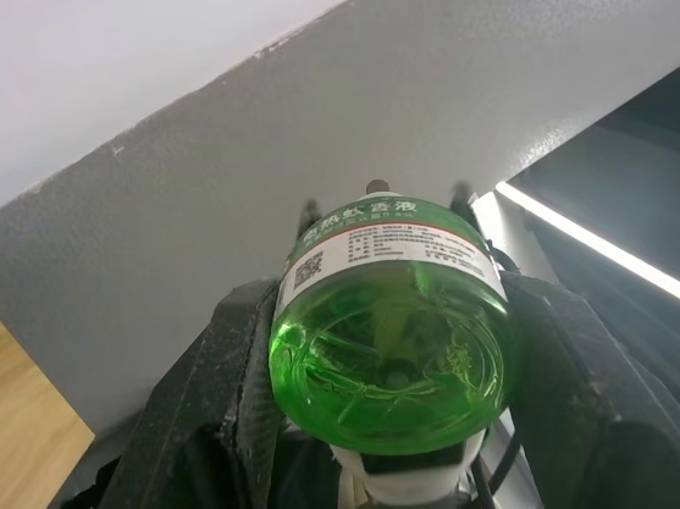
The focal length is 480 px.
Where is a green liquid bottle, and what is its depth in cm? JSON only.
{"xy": [393, 343], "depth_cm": 7.6}
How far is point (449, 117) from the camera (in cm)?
78.7
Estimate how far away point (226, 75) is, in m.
0.671
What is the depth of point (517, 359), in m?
0.076
